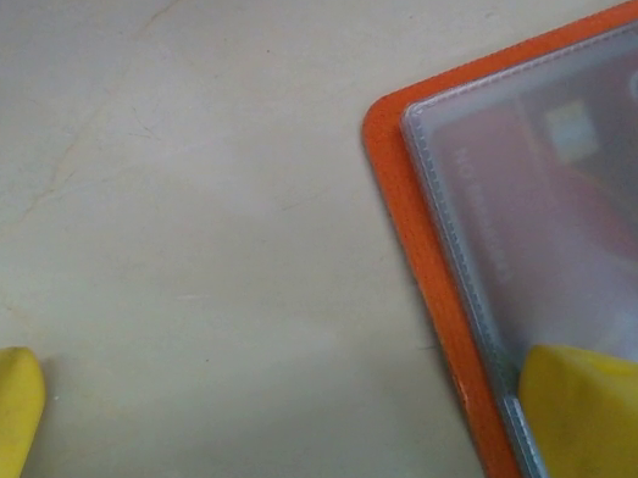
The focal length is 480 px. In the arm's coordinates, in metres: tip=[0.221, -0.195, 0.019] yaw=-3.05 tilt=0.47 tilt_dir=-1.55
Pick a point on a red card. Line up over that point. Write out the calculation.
Red card: at (539, 194)
Spot straight below the gripper: (279, 362)
Error right in the picture ≈ 0.053 m
Error up in the picture ≈ 0.034 m
Picture right, in the arm's axes = (cos(yaw), sin(yaw)) = (cos(-3.05), sin(-3.05)) = (-0.996, -0.091)
Picture up, in the arm's axes = (-sin(yaw), cos(yaw)) = (0.091, -0.996)
Move = error right × picture right + error up × picture up = 0.053 × (-0.996, -0.091) + 0.034 × (0.091, -0.996) = (-0.050, -0.039) m
New position = tip + move = (0.221, -0.195) + (-0.050, -0.039) = (0.171, -0.234) m
Distance to move = √((-0.050)² + (-0.039)²) = 0.063 m
Lined up before the move (within 0.02 m)? 0.063 ≥ 0.02, so no
